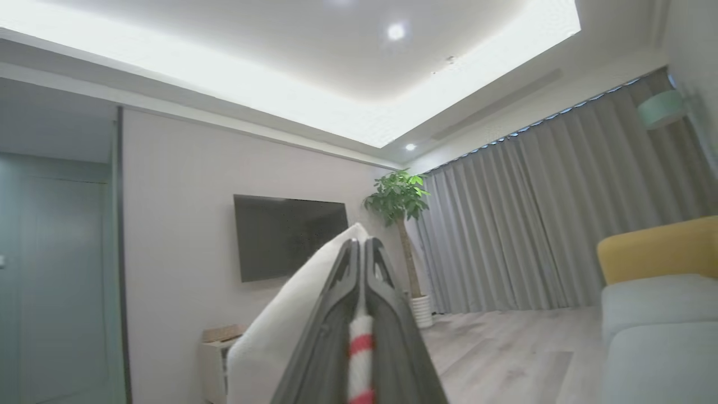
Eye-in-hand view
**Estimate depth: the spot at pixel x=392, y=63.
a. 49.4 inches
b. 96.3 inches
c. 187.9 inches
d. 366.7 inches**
b.

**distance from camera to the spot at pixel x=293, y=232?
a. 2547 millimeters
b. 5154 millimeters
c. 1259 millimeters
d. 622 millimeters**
a.

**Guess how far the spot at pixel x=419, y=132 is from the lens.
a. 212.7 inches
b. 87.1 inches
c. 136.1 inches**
c.

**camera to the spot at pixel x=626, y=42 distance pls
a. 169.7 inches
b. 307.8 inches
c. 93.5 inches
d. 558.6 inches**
c.

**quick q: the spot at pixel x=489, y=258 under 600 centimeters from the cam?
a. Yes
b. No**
a.

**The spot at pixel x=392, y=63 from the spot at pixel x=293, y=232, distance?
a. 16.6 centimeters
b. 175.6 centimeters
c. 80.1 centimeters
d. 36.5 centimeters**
b.

